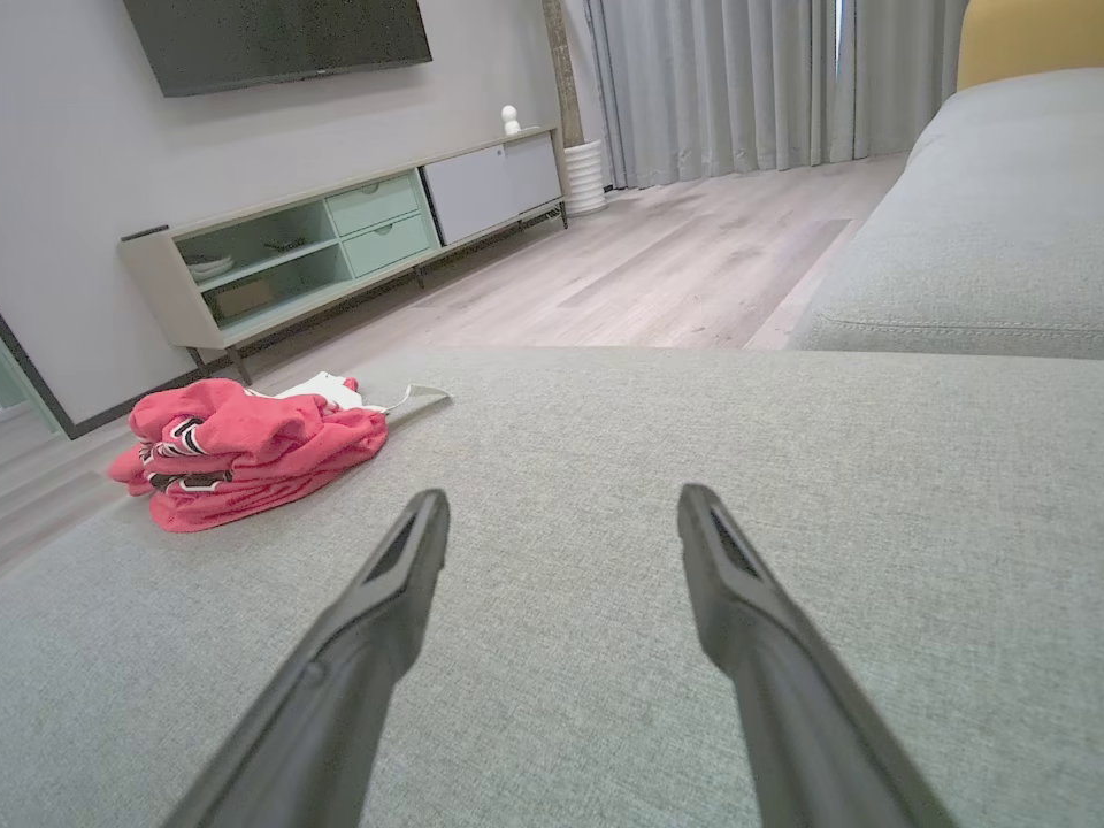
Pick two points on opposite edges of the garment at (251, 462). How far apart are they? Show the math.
True span ≈ 8.6 cm
Endpoints: (228, 380), (264, 509)
Apparent span = √((264 - 228)² + (509 - 380)²) = 134 px
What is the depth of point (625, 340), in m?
1.54
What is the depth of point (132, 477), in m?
0.41
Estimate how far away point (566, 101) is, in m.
3.12
